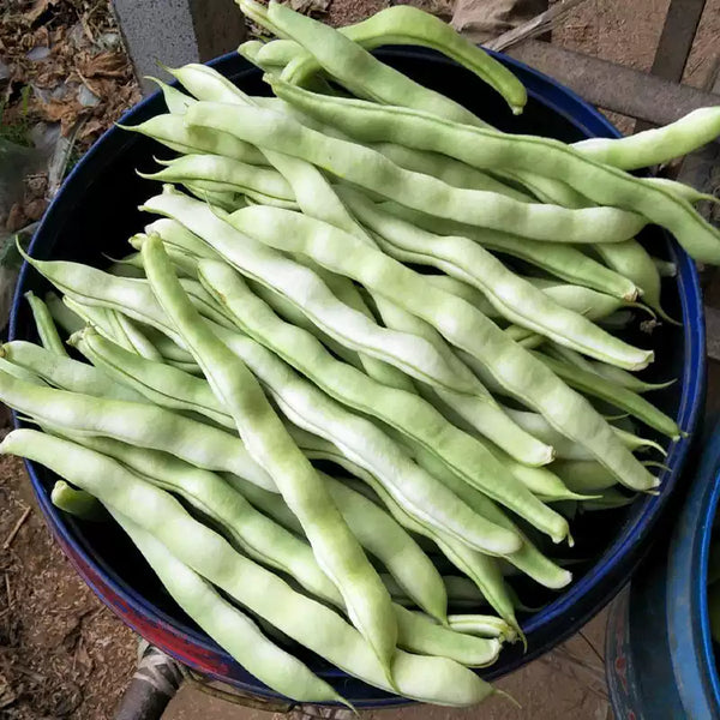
Measure the width of the blue bucket at (600, 533) from the image. In centimeters, please. Roughly is fine. Just about 32 cm.
The flat bean pod at (417, 185) — how long is it (centimeters)? Roughly is fine. It's about 20 cm long.
Could you tell me how long the curved bean pod at (315, 413) is in the real world (centimeters)? Roughly is fine. 21 cm end to end.
